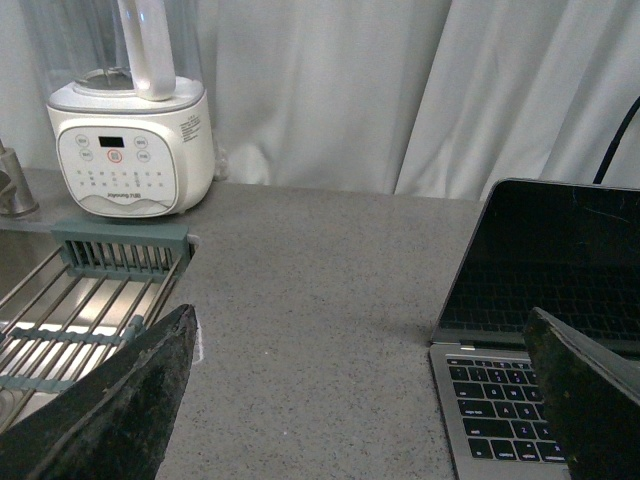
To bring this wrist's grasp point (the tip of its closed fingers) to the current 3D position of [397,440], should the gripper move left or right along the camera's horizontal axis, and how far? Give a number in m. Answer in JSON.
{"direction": "right", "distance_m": 0.056}

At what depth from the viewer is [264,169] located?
29.16 inches

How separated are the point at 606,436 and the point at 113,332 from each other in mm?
549

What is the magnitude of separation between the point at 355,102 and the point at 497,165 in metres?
0.270

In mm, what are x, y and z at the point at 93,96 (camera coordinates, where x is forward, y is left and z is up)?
(525, 300, 199)

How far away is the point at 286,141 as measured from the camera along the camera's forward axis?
0.696m

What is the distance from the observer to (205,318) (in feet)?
1.450

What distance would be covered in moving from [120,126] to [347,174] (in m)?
0.366

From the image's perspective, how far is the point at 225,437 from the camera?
329 millimetres

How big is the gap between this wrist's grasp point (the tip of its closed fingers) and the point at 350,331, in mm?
346

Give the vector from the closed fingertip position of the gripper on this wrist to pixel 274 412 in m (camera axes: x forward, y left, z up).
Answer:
(0.249, 0.050, -0.128)

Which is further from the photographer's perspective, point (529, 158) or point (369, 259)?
point (529, 158)

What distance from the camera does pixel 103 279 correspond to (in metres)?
0.596

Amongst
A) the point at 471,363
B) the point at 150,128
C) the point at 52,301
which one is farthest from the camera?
the point at 52,301

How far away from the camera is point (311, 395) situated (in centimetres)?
36.8

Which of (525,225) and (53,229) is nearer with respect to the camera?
(525,225)

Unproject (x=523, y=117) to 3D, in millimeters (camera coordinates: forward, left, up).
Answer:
(627, -323, 203)

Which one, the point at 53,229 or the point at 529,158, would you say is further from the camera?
the point at 529,158

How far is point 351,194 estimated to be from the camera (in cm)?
72.3

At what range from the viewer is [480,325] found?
396 millimetres

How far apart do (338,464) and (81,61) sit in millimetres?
653

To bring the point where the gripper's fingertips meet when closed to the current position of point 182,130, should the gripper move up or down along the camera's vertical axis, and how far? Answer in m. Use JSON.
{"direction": "up", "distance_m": 0.175}

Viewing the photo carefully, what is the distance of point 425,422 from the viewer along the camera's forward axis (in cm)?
35.2

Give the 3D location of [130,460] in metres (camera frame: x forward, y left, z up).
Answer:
(0.072, 0.035, -0.039)

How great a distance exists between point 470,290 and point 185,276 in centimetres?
33.5

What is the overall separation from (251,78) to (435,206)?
38.1 cm

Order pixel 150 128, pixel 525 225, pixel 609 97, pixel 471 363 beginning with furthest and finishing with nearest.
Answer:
pixel 609 97 > pixel 150 128 > pixel 471 363 > pixel 525 225
